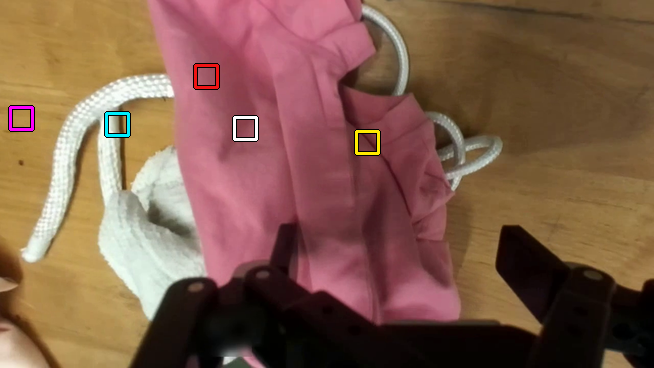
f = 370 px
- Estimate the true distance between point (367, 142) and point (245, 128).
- 6.3 cm.
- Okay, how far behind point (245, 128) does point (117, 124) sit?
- 7.8 cm.
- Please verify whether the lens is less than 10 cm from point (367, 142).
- No.
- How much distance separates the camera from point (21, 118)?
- 27.5 cm.
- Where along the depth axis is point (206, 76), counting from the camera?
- 18.4 cm.
